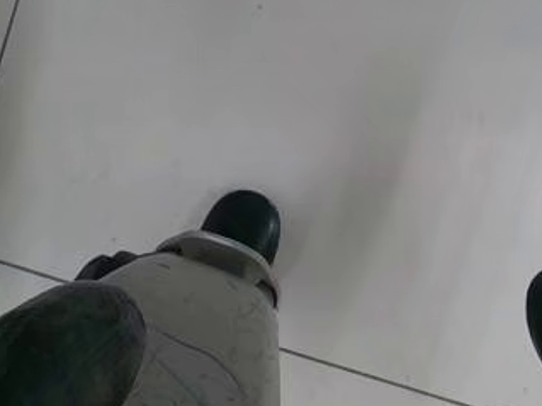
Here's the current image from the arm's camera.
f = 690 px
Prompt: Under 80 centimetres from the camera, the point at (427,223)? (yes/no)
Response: Yes

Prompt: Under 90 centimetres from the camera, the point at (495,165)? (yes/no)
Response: Yes

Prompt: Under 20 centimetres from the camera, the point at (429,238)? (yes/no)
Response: No

